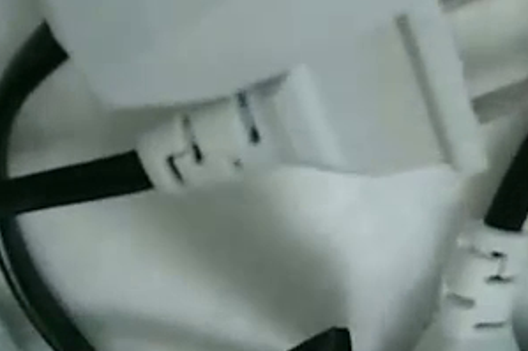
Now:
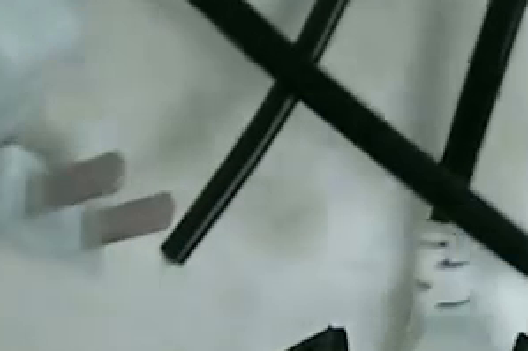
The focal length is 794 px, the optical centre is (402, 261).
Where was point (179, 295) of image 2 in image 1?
out of view
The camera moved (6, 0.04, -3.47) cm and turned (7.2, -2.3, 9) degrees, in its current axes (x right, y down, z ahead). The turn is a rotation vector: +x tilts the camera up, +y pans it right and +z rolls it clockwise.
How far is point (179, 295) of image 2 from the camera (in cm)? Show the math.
In image 1: out of view, so can't triangulate
Depth by eye ≈ 13.6 cm
